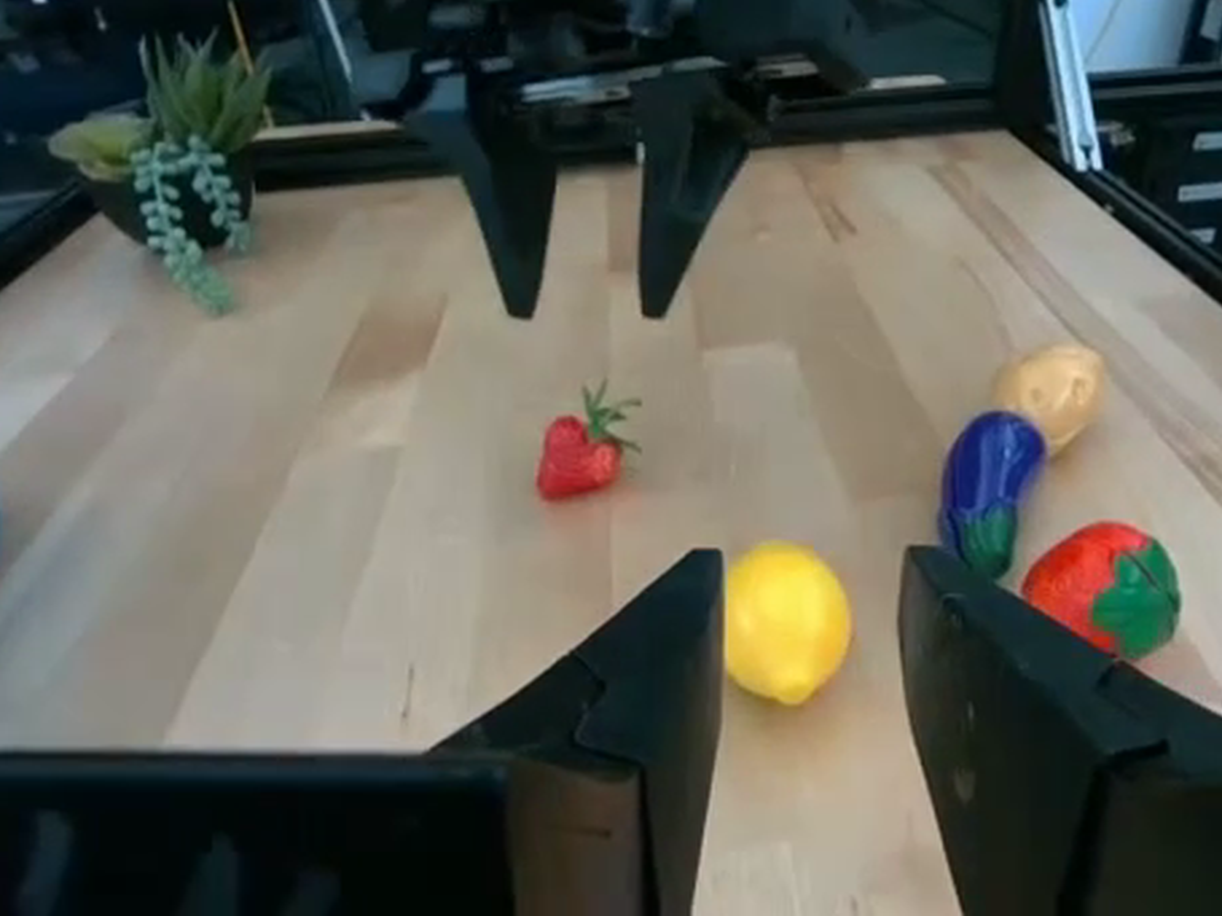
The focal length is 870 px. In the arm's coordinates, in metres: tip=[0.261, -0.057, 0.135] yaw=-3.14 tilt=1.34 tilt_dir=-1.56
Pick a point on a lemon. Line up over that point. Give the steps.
Lemon: pixel (785, 619)
Going straight down, the gripper lands: below the image
Error right in the image ≈ 0.001 m
Error up in the image ≈ 0.100 m
Image right, in the arm's axes = (cos(yaw), sin(yaw)) = (cos(-3.14), sin(-3.14)) = (-1.000, -0.002)
Image up, in the arm's axes = (-sin(yaw), cos(yaw)) = (0.002, -1.000)
Move = error right × image right + error up × image up = 0.001 × (-1.000, -0.002) + 0.100 × (0.002, -1.000) = (-0.001, -0.100) m
New position = tip + move = (0.261, -0.057) + (-0.001, -0.100) = (0.260, -0.157) m
Distance to move = √((-0.001)² + (-0.100)²) = 0.100 m
Already lined up (within 0.02 m)? 0.100 ≥ 0.02, so no
